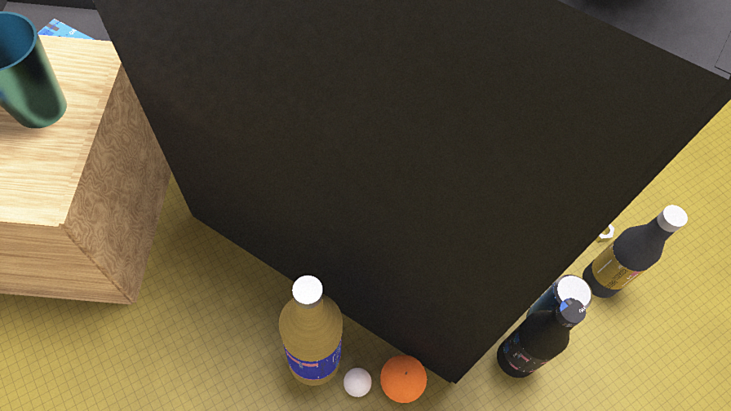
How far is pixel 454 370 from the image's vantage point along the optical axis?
792 millimetres

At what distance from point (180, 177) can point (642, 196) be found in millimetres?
775

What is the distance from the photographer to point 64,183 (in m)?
0.665

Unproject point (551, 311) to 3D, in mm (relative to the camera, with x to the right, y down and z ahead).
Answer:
(226, 129, 705)

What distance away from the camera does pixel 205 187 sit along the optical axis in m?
0.801

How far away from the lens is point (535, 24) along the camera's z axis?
29.1cm

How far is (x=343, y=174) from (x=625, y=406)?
1.976 feet

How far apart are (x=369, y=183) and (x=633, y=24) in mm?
284

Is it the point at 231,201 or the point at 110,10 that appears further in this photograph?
the point at 231,201

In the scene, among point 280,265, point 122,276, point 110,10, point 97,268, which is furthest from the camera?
point 280,265

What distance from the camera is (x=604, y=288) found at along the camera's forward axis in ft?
2.940

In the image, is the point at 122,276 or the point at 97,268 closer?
the point at 97,268

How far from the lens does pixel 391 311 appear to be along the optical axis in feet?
2.469

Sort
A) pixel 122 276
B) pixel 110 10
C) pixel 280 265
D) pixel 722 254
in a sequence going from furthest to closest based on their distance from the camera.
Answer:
pixel 722 254 → pixel 280 265 → pixel 122 276 → pixel 110 10

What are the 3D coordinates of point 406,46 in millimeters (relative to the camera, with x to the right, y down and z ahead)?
(25, -98, 356)

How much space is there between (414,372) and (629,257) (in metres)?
0.338

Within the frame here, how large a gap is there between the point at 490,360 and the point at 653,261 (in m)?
0.270

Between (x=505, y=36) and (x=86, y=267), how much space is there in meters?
0.641

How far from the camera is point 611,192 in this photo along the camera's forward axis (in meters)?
0.352

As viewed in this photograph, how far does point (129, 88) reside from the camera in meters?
0.785

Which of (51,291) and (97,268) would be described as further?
(51,291)

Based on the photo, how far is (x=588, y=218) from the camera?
1.258 feet

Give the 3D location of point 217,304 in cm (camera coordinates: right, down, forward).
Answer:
(-22.6, 15.2, 88.7)
